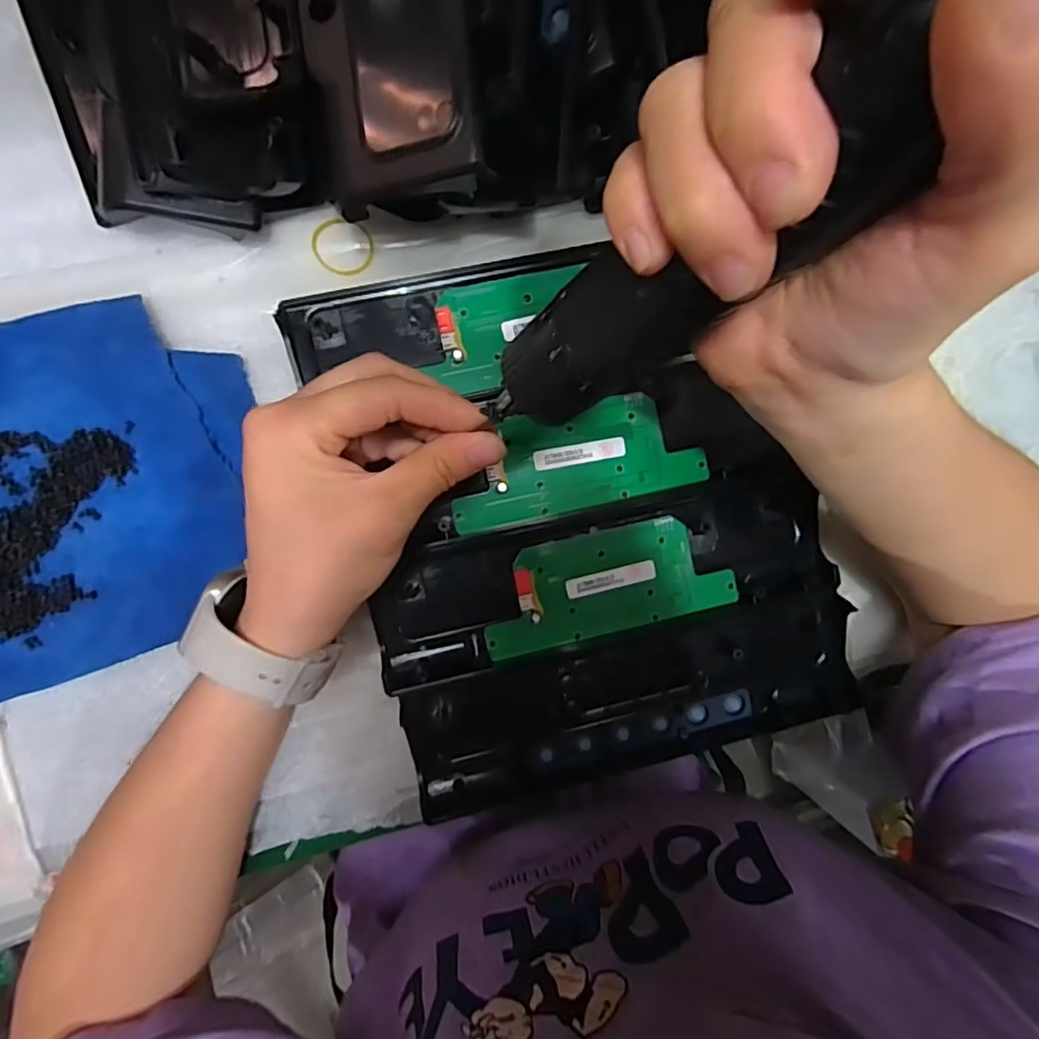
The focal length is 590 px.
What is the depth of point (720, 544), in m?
0.31
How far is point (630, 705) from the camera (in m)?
0.31
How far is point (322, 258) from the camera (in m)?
0.30
